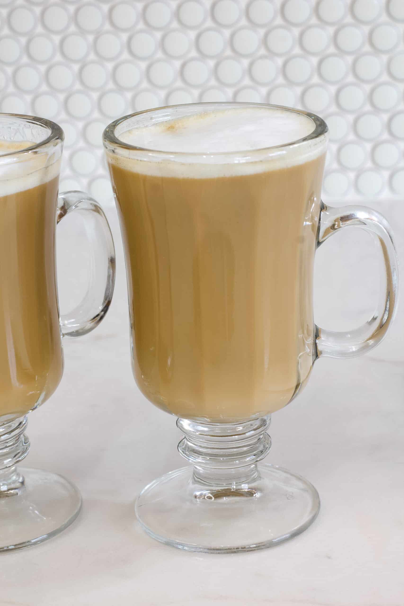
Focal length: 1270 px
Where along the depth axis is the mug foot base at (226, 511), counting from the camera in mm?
465mm

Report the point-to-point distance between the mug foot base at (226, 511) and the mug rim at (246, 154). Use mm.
138mm

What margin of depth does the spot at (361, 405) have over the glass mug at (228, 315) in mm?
110mm

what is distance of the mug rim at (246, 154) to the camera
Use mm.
403mm

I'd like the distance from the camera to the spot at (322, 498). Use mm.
467mm

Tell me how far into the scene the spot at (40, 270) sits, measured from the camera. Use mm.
447mm

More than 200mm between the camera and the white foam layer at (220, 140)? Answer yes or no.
yes

